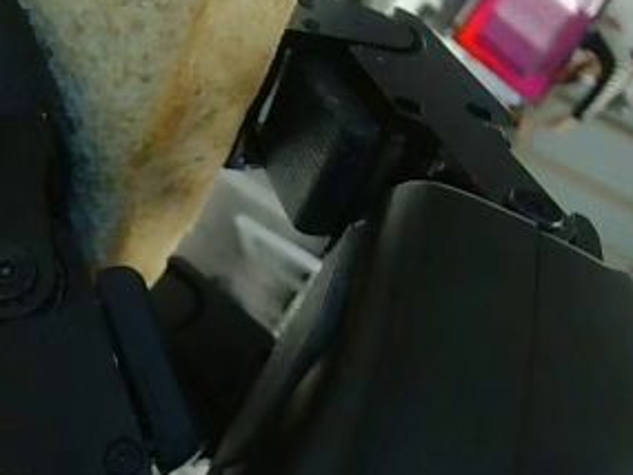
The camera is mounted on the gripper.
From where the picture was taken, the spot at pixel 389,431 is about 0.06 metres away.
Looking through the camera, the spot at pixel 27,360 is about 0.07 metres away.
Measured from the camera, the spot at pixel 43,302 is 0.07 metres away.
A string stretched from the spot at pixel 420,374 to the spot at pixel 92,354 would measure 0.04 metres.
